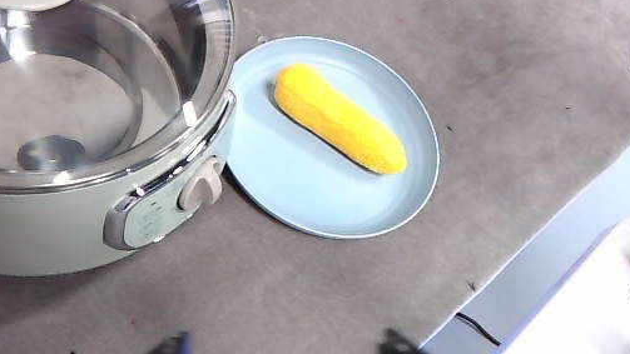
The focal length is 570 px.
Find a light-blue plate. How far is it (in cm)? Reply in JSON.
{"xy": [391, 197], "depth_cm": 49.5}
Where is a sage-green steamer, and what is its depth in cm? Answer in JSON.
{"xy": [26, 228], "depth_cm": 31.5}
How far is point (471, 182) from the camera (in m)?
0.529
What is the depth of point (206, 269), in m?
0.430
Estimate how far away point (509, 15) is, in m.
0.638
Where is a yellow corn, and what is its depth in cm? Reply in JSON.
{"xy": [338, 118], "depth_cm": 48.1}
